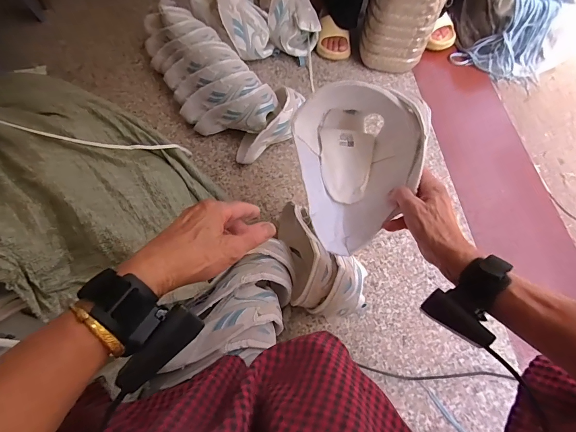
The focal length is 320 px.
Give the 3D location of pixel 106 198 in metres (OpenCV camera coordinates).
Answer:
(-0.272, -0.027, 0.477)

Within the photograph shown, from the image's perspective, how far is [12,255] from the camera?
14.32 inches

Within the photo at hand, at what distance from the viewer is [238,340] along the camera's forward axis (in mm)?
486

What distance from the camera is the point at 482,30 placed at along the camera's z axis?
923mm

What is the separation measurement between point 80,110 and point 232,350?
17.84 inches

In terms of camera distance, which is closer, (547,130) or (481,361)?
(481,361)

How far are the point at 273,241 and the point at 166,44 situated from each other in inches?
26.34

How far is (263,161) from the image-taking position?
824 mm

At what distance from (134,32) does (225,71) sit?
0.524m

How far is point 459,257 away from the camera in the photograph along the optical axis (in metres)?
0.340

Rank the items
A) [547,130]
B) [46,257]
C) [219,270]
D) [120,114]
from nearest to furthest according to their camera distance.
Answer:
[219,270], [46,257], [120,114], [547,130]

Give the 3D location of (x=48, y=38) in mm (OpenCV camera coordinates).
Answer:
(-773, -574, 1021)

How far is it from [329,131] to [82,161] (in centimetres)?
37.8

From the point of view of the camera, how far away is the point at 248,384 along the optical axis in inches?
12.39

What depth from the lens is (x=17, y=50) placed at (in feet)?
3.223

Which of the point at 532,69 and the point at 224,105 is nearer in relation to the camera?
the point at 224,105

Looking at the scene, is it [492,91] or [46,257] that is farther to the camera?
[492,91]

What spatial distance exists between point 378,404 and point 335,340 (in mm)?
84

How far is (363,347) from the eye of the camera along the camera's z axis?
62.8 cm

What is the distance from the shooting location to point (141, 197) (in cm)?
51.0

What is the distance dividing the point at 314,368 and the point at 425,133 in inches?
11.99

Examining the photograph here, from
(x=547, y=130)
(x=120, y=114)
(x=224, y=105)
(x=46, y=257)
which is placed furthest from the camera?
(x=547, y=130)

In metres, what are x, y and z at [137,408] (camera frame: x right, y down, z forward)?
(-0.165, 0.211, 0.352)
